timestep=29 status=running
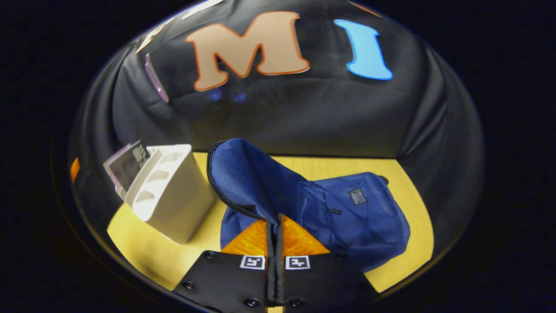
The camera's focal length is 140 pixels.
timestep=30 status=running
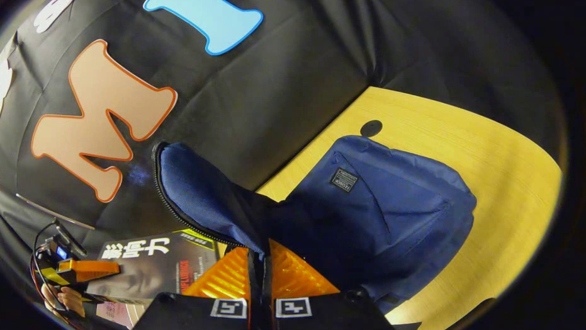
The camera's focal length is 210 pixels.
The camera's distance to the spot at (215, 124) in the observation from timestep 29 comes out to 44 cm.
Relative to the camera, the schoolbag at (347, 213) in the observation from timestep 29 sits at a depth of 23 cm.
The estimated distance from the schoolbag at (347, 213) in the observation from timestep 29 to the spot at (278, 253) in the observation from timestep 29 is 21 cm.
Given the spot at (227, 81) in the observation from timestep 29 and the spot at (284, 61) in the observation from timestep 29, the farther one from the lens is the spot at (227, 81) in the observation from timestep 29.
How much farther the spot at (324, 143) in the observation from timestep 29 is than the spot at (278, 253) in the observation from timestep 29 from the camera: 38 cm.
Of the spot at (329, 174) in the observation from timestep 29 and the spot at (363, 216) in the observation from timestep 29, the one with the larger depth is the spot at (329, 174) in the observation from timestep 29.
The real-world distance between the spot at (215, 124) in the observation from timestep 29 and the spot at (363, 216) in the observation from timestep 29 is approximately 52 cm.
